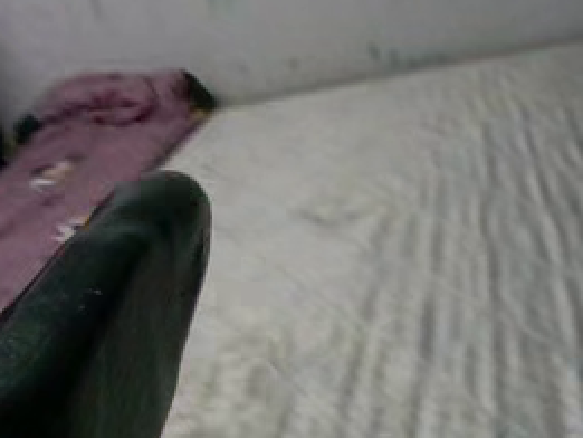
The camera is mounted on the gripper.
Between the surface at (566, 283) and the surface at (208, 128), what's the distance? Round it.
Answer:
0.94 m
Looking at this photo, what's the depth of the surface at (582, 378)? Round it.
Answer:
0.54 m
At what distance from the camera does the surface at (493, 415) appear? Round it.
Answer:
0.54 m
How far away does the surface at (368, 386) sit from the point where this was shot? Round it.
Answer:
0.62 m
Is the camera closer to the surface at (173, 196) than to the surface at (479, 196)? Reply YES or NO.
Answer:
YES
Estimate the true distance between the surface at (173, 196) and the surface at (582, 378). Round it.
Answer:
0.54 m
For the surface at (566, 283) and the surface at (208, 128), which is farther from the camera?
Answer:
the surface at (208, 128)
